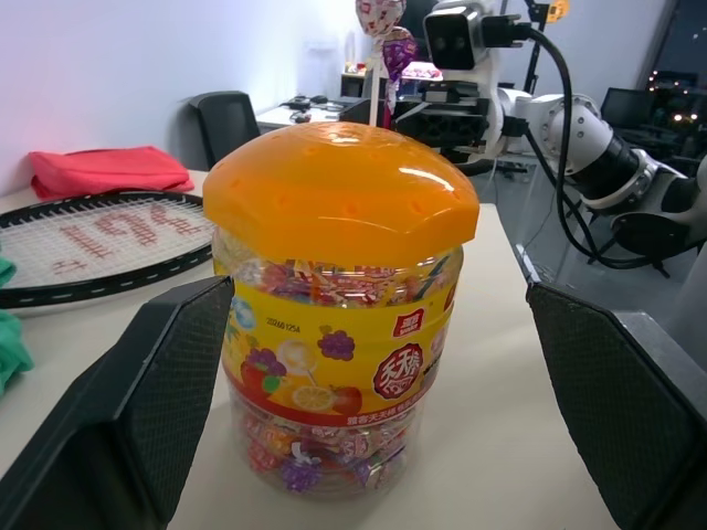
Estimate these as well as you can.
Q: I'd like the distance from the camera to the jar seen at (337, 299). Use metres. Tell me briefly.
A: Looks like 0.173 m.
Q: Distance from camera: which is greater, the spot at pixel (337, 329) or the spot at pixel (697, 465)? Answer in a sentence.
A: The more distant is the spot at pixel (337, 329).
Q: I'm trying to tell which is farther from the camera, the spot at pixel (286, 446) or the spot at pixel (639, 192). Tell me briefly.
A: Looks like the spot at pixel (639, 192).
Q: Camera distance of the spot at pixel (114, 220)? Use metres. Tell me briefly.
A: 0.580 m, roughly.
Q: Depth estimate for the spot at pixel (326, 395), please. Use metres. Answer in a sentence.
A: Its depth is about 0.196 m.
